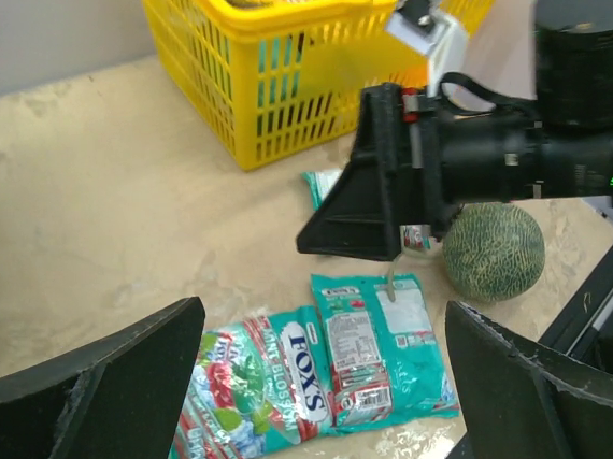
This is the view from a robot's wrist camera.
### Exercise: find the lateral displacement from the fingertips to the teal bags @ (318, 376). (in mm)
18 left

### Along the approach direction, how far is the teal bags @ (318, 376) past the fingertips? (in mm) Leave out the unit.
98

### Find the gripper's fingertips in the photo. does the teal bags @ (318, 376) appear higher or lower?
lower

